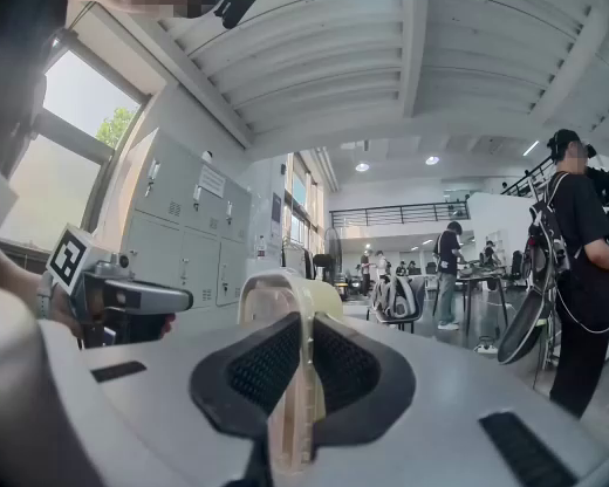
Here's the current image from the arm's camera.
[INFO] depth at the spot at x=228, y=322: 1.2 metres
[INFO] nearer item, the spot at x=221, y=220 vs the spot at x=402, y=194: the spot at x=221, y=220
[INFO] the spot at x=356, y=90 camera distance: 1.4 metres
